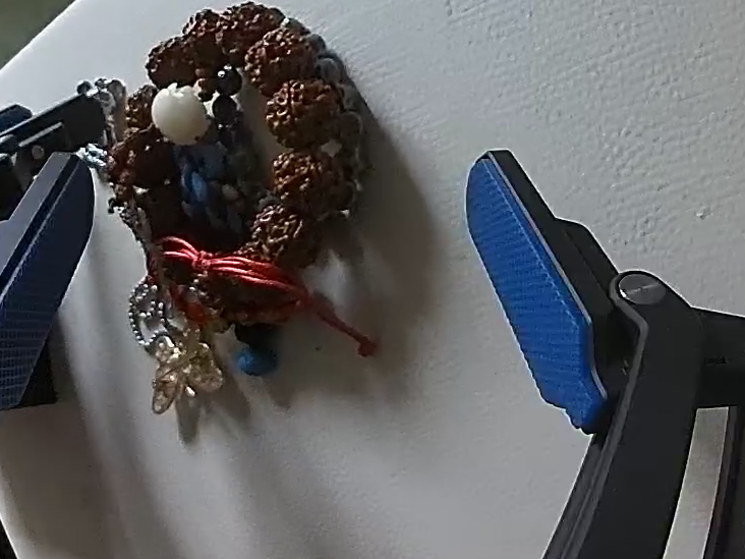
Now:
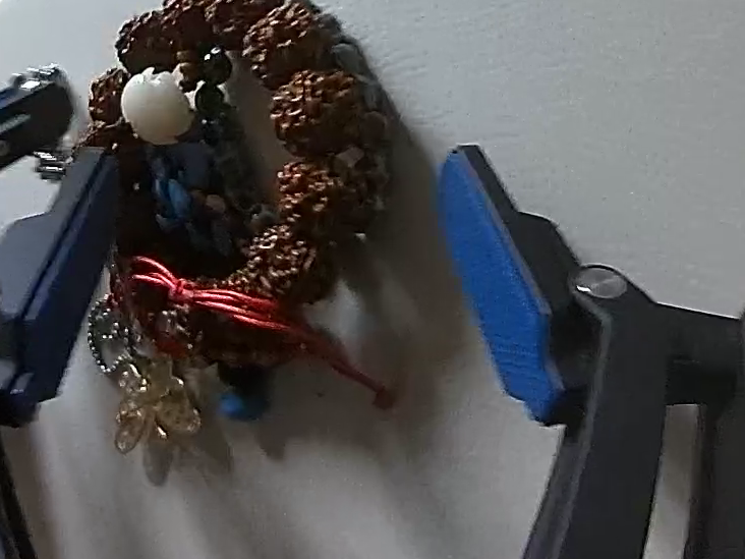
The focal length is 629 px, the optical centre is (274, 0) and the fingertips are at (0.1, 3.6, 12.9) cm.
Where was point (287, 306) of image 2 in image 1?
[286, 270]
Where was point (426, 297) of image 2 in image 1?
[398, 260]
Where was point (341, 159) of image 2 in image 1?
[323, 150]
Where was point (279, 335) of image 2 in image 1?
[280, 292]
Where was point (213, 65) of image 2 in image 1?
[226, 80]
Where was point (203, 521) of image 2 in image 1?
[228, 472]
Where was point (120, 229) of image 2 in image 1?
[153, 215]
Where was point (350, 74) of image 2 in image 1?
[329, 82]
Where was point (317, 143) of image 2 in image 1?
[302, 137]
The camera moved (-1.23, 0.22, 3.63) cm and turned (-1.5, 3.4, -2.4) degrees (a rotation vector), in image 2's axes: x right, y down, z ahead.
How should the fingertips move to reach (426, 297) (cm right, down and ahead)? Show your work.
Same point in image 1: (398, 260)
Lens distortion: significant, but it mostly cancels in the depth
Corrected for the turn = (398, 260) rotated by (1.5, -3.4, 2.4) degrees = (348, 243)
Parallax in x = 348 - 426 = -78 px
Pixels from centre = 348 - 274 = 74 px
Depth = (focal length · move right - pixels from centre · move ahead) / parallax = (629 · (-1.23) - 74 · 3.63) / (-78) = (-773.67 - 268.62) / (-78) = -1042.29 / (-78) = 13.4 cm
Right of the camera ≈ 3.6 cm
Down from the camera ≈ 7.1 cm
From the fingertips = (right, down, depth) - fingertips = (3.6, 7.1, 13.4) - (0.1, 3.6, 12.9) = (3.5, 3.5, 0.5) cm
Between the fingers? no
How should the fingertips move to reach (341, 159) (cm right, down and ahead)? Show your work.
Same point in image 1: (323, 150)
Lens distortion: small
Corrected for the turn = (323, 150) rotated by (1.5, -3.4, 2.4) degrees = (279, 133)
Parallax in x = 279 - 341 = -62 px
Pixels from centre = 279 - 274 = 5 px
Depth = (focal length · move right - pixels from centre · move ahead) / parallax = (629 · (-1.23) - 5 · 3.63) / (-62) = (-773.67 - 18.15) / (-62) = -791.82 / (-62) = 12.8 cm
Right of the camera = (x - centre x) · depth / focal length = (341 - 274) · 12.8 / 629 = 1.4 cm
Down from the camera = (y - centre y) · depth / focal length = (159 - 0) · 12.8 / 629 = 3.2 cm
From the fingertips = (right, down, depth) - fingertips = (1.4, 3.2, 12.8) - (0.1, 3.6, 12.9) = (1.3, -0.4, -0.1) cm
Between the fingers? yes
